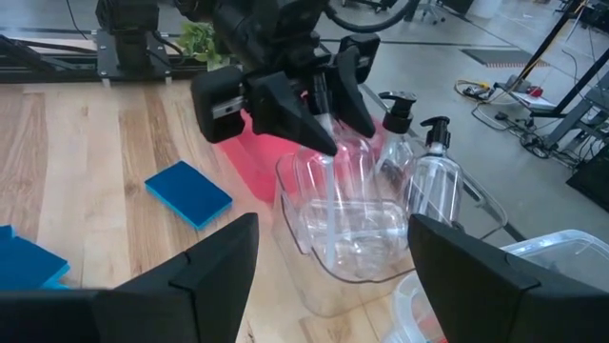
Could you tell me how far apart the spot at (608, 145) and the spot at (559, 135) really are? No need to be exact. The spot at (559, 135) lies at a distance from the spot at (608, 145) of about 18 inches.
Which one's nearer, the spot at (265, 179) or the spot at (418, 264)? Of the spot at (265, 179) and the spot at (418, 264), the camera is closer to the spot at (418, 264).
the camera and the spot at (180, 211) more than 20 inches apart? no
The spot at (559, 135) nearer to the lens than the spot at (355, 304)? no
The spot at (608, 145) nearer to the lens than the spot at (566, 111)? yes
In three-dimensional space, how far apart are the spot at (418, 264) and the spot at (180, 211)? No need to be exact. Going straight from the spot at (418, 264) to the spot at (180, 211) covers 14 inches.
